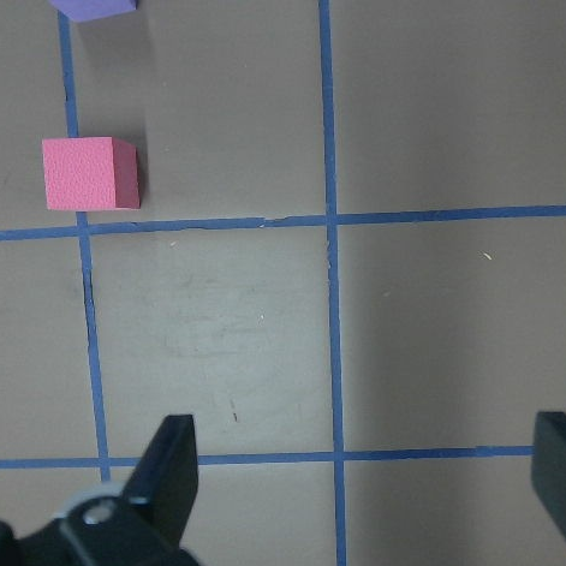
If the end effector travels 20 centimeters straight along where it's pointed, does it stop short of the pinkish-red block at (89, 174)? True or false?
true
image from the wrist: is it up or down to get on the pinkish-red block at (89, 174)
up
Relative to the gripper, how far over to the left or right is the pinkish-red block at (89, 174)? In centimetres, please.
22 centimeters to the left
